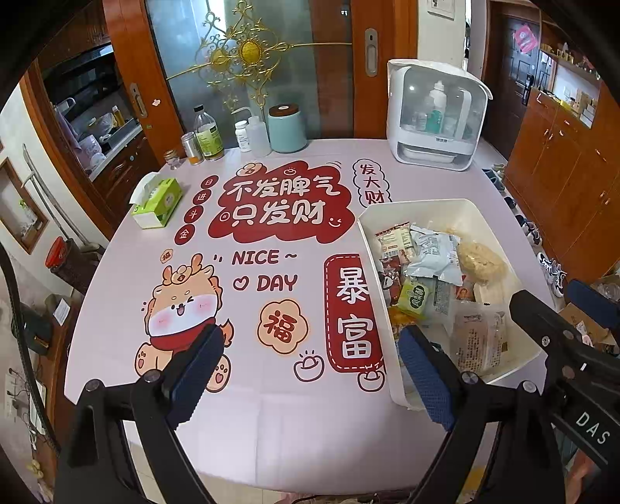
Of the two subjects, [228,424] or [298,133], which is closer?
[228,424]

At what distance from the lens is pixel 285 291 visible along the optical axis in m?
0.399

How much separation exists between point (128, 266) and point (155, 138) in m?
0.557

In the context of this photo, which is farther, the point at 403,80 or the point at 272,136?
the point at 272,136

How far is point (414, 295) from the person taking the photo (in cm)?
31.0

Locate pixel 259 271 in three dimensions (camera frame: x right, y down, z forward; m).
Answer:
(-0.089, 0.017, 0.426)

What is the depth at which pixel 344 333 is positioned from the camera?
34.9 cm

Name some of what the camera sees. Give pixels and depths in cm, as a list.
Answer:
- bin (419, 204): 38.1 cm
- pink cartoon-printed cloth (271, 388): 30.9 cm
- white lidded cabinet (434, 116): 47.2 cm
- green tissue box (157, 204): 49.3 cm
- teal canister (287, 130): 59.9 cm

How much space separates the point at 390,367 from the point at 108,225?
1.563m

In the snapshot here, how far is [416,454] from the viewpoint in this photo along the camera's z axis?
0.744 ft

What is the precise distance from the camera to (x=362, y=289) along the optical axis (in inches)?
15.33

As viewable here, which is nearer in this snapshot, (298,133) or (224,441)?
(224,441)

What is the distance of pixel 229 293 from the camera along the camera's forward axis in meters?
0.406

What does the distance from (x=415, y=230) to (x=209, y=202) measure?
48.6 centimetres

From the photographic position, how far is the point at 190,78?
0.530 metres

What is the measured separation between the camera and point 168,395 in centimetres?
6.2

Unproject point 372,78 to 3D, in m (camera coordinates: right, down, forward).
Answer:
(0.191, -0.544, 0.533)

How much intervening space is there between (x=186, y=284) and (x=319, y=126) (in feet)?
2.129
